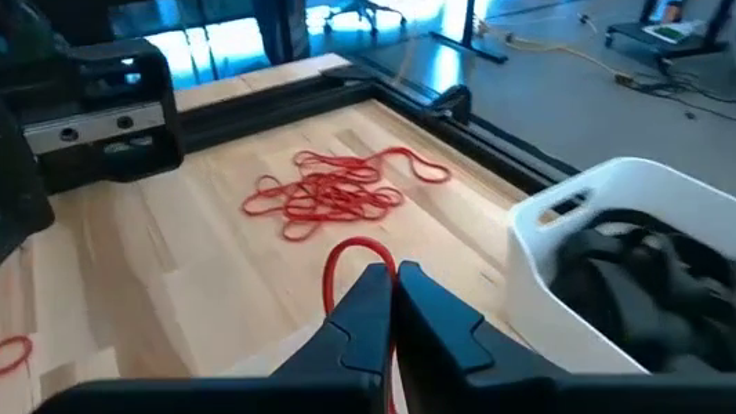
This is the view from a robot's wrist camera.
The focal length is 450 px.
how far away is the point at <438, 261> from the camera in this shot
Use mm. Digits only. Answer: 359
Please report the distance between the lens and the point at <228, 31>. Use mm. Digits only. Answer: 2991
The point at <459, 309> is how far from the camera in mm? Digits only. Answer: 78
Say which is nearer to the lens: the point at <46, 109> or the point at <468, 290>. Answer: point at <46, 109>
Say the depth of the point at <724, 280>. Use mm. Digits only. Answer: 263
how far the point at <459, 309> from the point at <276, 267>
Use mm. Digits only. Answer: 292
